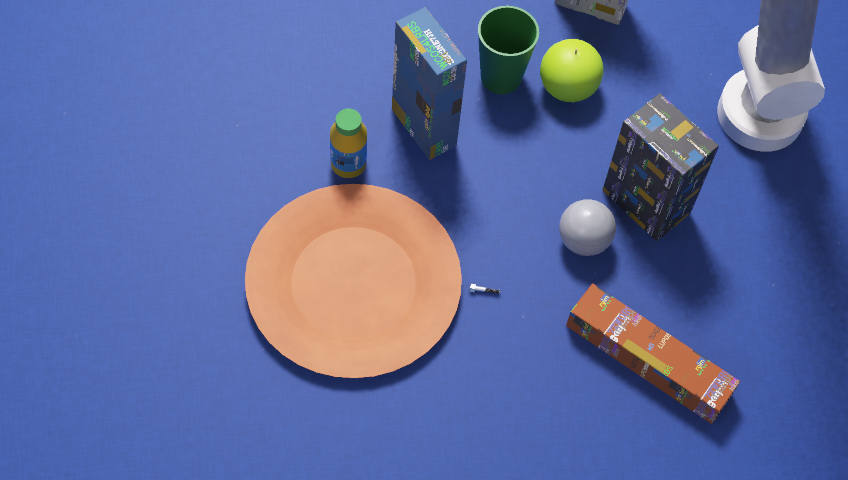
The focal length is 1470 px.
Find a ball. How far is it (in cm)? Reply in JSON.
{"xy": [587, 227], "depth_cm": 169.5}
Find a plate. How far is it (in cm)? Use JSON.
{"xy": [353, 280], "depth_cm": 171.5}
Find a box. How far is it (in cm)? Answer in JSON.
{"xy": [427, 82], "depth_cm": 167.5}
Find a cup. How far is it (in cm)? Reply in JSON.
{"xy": [507, 39], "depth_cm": 183.7}
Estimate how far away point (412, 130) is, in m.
1.801
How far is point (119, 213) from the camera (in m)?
1.747
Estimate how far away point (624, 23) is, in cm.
191.0
